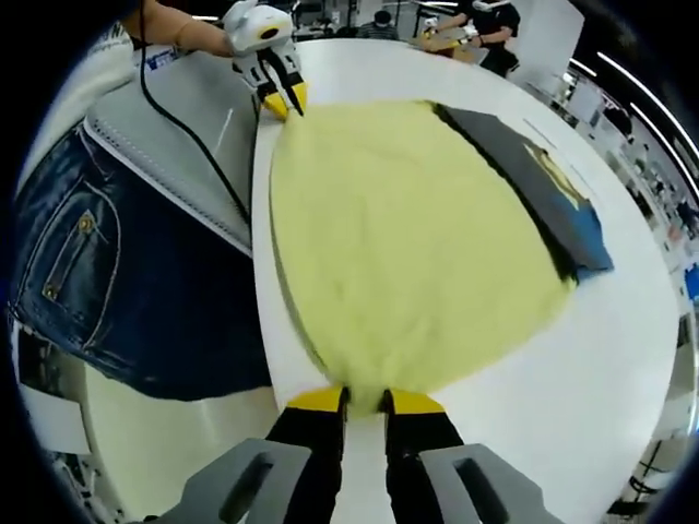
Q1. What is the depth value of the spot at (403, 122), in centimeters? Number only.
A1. 24.3

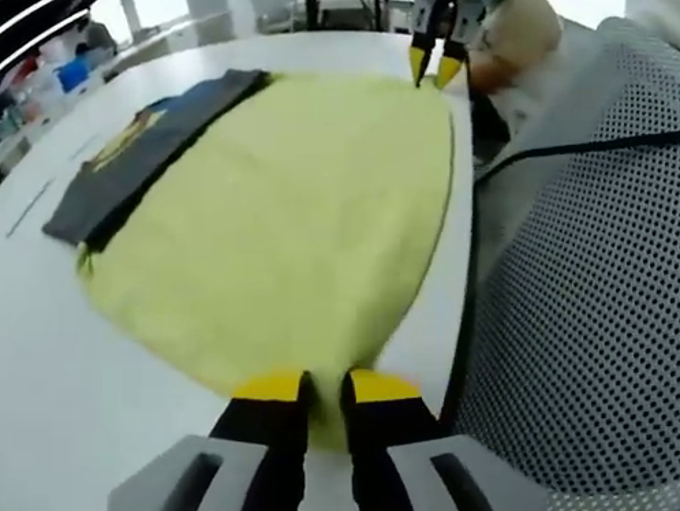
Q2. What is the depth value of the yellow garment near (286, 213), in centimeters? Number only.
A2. 18.4

